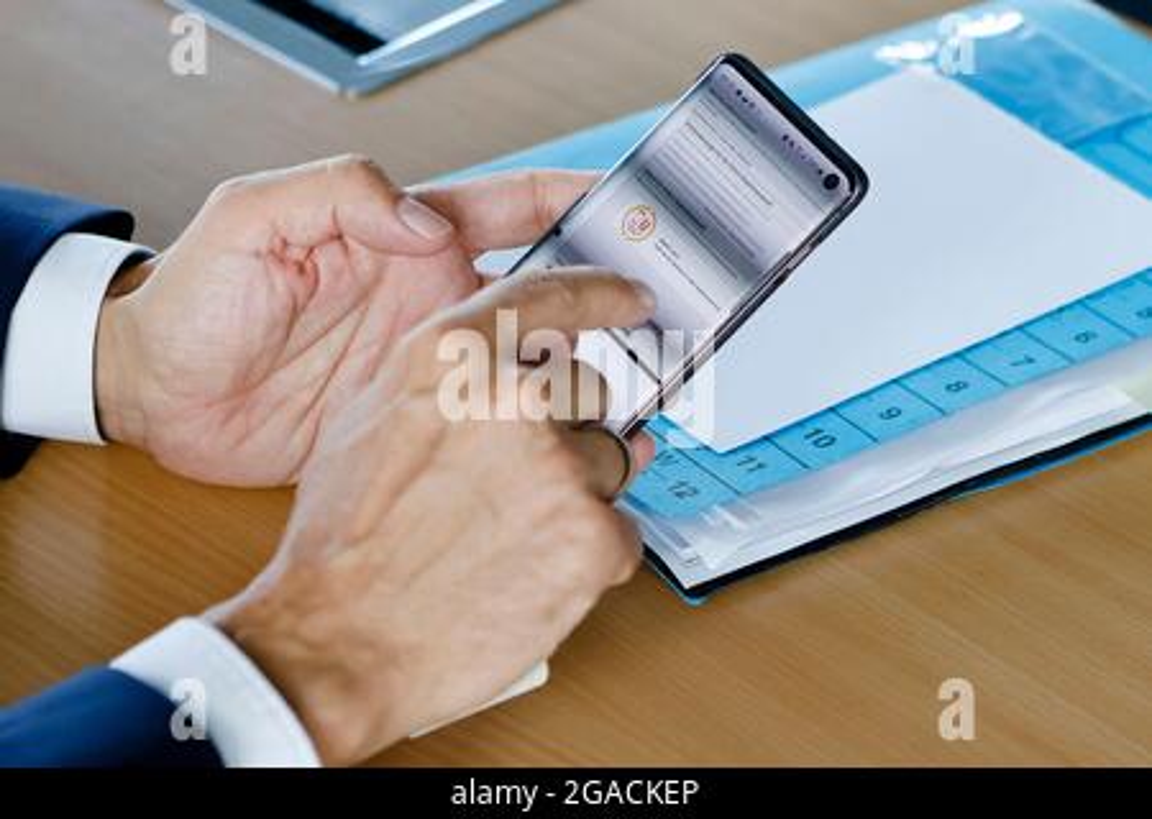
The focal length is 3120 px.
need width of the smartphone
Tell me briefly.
Probably around 6.8 cm.
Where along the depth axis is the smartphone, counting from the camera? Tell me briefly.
Depth: 105.3 cm.
